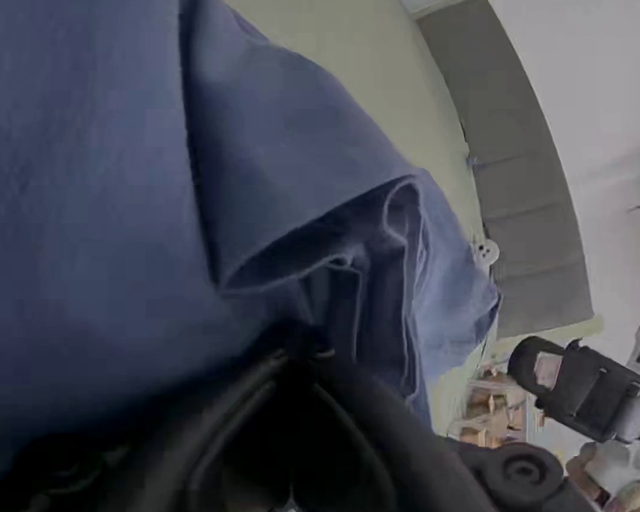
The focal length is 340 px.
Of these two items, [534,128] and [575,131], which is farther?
[575,131]

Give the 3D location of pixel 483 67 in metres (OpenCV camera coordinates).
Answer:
(0.528, -0.562, 0.864)

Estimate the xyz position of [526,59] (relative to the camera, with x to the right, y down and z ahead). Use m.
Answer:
(1.114, -0.955, 1.342)

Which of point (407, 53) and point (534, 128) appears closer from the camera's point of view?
point (407, 53)

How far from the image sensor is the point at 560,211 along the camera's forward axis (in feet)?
2.498

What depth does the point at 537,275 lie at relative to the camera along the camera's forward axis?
2.565 feet

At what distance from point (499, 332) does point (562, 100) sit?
6.340ft

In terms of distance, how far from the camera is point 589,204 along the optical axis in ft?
12.466

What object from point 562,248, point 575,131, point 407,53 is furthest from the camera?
point 575,131

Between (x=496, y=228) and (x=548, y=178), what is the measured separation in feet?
0.678

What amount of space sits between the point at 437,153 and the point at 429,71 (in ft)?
1.161

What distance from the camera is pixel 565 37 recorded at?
1.149 metres

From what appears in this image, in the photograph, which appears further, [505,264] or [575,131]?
[575,131]

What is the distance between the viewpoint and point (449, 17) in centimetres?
91.5

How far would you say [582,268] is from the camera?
28.66 inches

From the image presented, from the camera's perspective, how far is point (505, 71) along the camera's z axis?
83.4 cm

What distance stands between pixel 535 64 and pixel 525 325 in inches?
57.67

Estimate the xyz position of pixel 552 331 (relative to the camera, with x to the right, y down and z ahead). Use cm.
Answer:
(61.5, 23.0, 76.7)

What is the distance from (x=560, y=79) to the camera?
151.6 centimetres

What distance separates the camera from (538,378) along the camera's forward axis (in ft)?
0.580

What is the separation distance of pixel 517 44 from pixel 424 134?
54.58 inches

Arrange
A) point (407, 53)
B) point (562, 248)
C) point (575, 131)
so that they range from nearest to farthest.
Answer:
1. point (407, 53)
2. point (562, 248)
3. point (575, 131)

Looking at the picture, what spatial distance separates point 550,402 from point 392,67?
0.392 m
